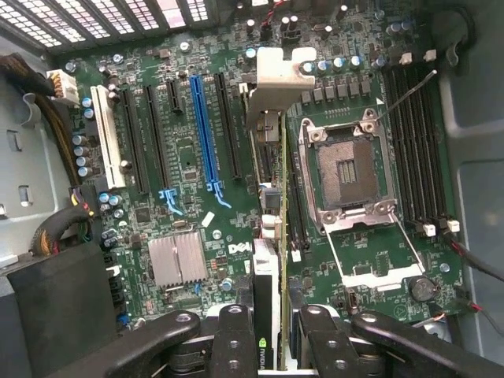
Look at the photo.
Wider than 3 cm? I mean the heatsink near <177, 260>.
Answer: Yes.
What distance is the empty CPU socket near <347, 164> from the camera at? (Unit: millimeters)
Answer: Roughly 270 mm.
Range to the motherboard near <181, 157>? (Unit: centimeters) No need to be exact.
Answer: Roughly 27 cm.
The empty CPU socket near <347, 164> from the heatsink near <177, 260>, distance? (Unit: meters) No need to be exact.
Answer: Roughly 0.17 m.
